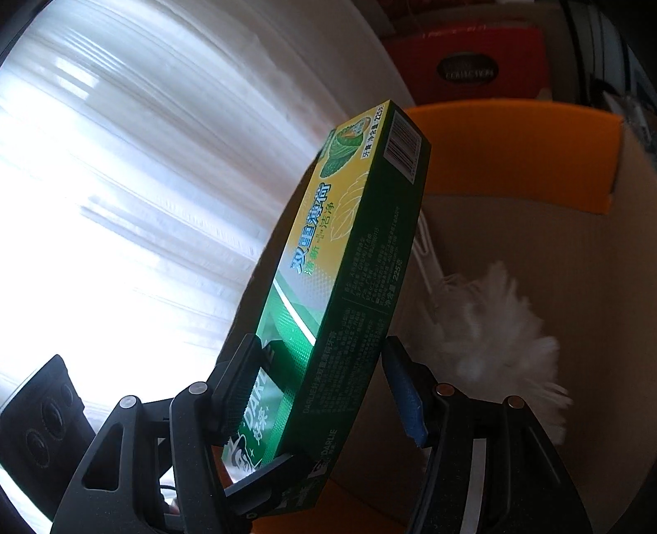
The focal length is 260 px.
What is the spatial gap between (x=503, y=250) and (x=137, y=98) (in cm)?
35.8

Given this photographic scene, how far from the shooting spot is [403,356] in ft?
0.310

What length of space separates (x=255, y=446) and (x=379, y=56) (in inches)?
16.96

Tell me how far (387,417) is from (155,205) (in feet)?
1.030

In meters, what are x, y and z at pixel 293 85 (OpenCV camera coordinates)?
(-0.039, -0.210, 0.237)

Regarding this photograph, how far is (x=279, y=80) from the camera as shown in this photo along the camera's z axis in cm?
22.6

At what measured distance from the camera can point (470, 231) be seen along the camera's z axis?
19.9 centimetres

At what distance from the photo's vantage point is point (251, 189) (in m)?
0.291

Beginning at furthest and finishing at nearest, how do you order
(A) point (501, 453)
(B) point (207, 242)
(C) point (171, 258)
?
(B) point (207, 242) → (C) point (171, 258) → (A) point (501, 453)

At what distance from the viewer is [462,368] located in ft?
0.525

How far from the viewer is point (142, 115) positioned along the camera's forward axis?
165 mm

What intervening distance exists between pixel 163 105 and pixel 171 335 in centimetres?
30.9

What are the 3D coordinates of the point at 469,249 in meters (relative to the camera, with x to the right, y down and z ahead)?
(0.120, -0.015, 0.194)

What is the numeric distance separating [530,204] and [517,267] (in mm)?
64

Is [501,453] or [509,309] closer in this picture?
[501,453]

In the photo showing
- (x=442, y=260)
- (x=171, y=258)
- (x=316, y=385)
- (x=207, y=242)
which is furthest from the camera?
(x=207, y=242)

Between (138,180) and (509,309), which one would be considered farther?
(138,180)

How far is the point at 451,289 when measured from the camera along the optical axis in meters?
0.191

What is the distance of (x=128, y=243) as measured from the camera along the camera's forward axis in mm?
226

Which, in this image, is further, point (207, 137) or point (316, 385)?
point (207, 137)

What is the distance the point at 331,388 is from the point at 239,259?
28.8 centimetres

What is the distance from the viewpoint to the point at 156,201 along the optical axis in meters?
0.232

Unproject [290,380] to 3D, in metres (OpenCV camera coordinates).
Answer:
(-0.015, 0.045, 0.094)
